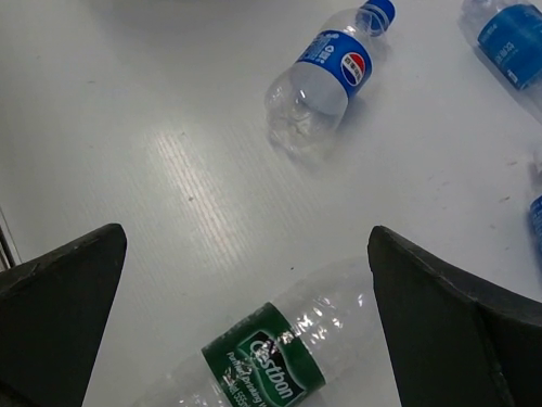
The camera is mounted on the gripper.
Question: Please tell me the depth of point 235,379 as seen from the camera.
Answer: 25.0 cm.

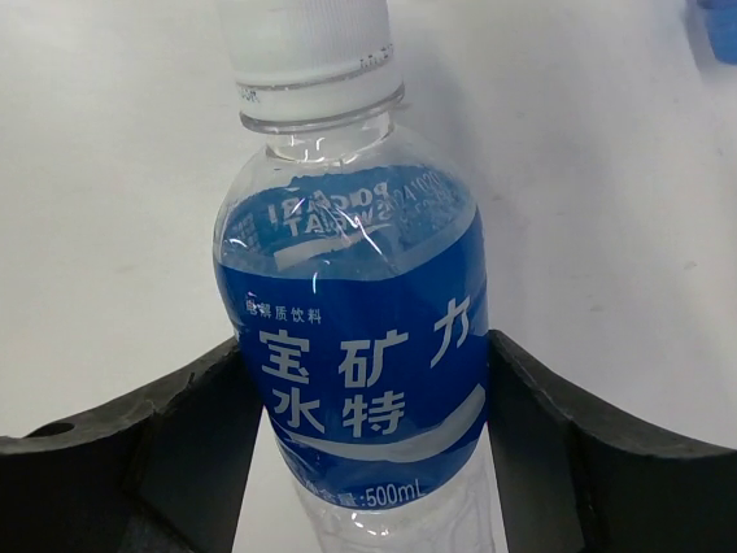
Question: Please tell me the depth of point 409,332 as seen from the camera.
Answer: 10.2 cm.

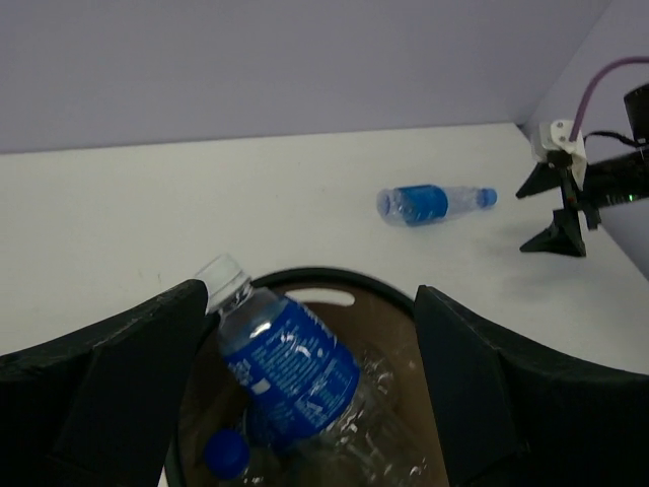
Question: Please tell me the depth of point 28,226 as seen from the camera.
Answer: 53.7 cm.

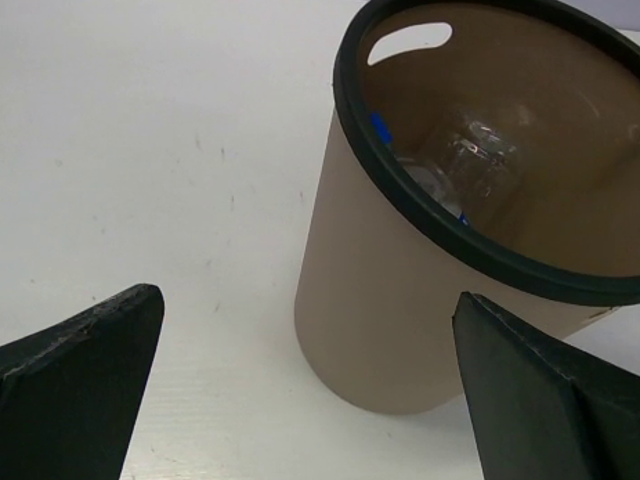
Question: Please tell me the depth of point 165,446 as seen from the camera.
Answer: 36.8 cm.

